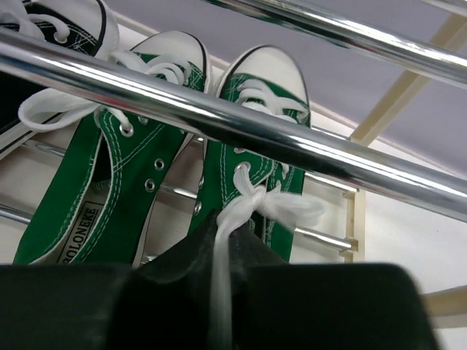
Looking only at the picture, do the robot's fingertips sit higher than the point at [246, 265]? Yes
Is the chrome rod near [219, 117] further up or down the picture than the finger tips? Up
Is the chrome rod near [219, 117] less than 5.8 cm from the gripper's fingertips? No
